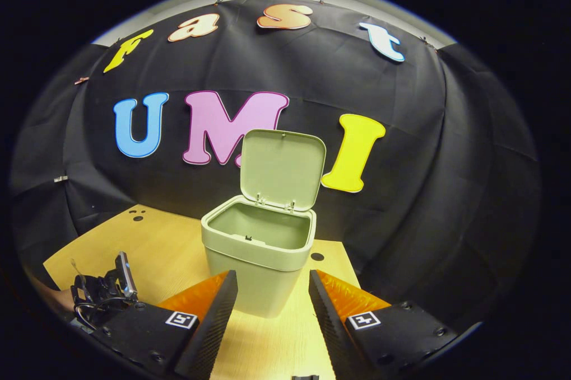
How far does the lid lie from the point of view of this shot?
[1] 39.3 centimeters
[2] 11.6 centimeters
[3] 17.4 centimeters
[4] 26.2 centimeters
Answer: [1]
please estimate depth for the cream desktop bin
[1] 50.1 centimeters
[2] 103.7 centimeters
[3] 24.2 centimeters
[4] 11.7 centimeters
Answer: [1]
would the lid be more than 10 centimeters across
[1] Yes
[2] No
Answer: [1]
